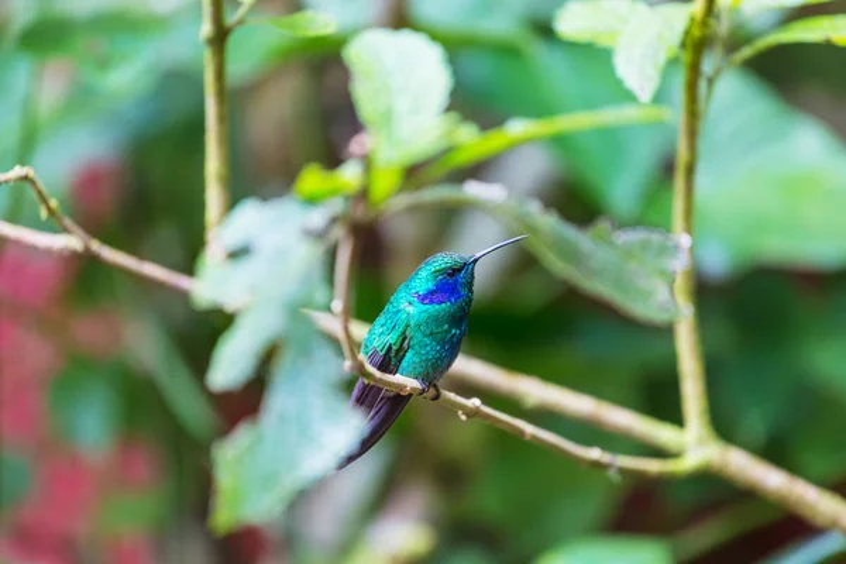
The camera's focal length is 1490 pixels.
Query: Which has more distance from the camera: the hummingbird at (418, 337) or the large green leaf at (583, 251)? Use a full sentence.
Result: Given the large green leaf at (583, 251) and the hummingbird at (418, 337), the farther one from the lens is the large green leaf.
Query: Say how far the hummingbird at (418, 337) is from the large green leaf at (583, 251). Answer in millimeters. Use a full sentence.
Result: The segment joining the hummingbird at (418, 337) and the large green leaf at (583, 251) has a length of 154 mm.
